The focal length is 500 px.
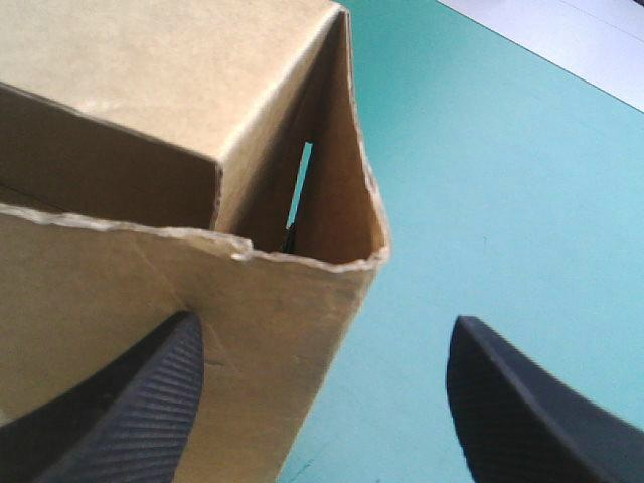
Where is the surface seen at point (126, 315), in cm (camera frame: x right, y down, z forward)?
(-4.8, 2.4, 12.4)

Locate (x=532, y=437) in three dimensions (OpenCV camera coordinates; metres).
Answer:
(0.034, 0.035, 0.079)

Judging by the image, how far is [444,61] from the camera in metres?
0.436

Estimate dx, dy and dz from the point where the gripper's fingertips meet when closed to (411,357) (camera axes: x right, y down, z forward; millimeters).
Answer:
(52, 50, 172)

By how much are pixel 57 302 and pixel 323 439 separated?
18.3 cm

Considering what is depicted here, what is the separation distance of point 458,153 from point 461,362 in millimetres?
293

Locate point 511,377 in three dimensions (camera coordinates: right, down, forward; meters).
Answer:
(0.034, 0.029, 0.090)

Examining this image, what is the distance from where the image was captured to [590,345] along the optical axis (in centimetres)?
31.5

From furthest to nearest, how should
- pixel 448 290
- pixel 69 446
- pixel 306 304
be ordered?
pixel 448 290
pixel 306 304
pixel 69 446

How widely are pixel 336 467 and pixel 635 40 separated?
1.609 feet

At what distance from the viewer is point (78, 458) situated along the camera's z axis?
63 millimetres

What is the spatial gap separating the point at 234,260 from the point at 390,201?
0.254 meters

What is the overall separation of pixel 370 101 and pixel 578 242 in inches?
7.30

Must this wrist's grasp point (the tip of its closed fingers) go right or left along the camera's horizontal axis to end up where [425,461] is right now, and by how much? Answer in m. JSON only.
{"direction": "right", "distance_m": 0.054}

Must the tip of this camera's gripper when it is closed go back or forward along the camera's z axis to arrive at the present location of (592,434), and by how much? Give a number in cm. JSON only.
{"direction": "back", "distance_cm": 5.0}

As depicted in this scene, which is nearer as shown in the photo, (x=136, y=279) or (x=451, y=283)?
(x=136, y=279)

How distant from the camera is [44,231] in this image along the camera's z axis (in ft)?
0.351

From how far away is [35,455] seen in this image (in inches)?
2.49

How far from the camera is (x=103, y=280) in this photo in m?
0.116

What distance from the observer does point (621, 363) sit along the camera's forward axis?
0.312 meters

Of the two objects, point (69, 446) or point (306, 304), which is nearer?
point (69, 446)

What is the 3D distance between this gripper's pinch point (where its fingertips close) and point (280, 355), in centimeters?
1.3

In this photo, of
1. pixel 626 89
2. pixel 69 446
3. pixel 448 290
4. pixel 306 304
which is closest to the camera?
pixel 69 446

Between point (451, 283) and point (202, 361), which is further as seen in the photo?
point (451, 283)

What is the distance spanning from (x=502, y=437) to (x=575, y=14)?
1.733ft

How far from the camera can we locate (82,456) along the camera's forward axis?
0.064 metres

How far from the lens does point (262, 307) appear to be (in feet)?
0.381
